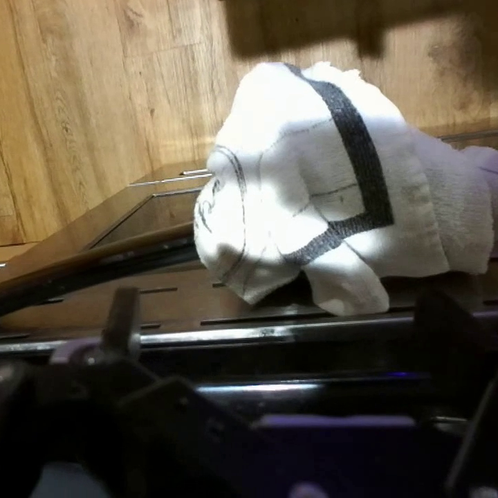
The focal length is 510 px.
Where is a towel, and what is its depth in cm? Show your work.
Position in the image: (343, 199)
Edges: (215, 140), (458, 270)
Size in the image = √((458 - 215)² + (270 - 140)²) = 276 px
Physical size ≈ 14.9 cm
Distance = focal length · physical size / size in the image = 510 · 14.9 / 276 = 27.5 cm
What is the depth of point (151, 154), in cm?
119.6
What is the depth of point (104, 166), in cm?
118.8
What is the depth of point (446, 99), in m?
1.05
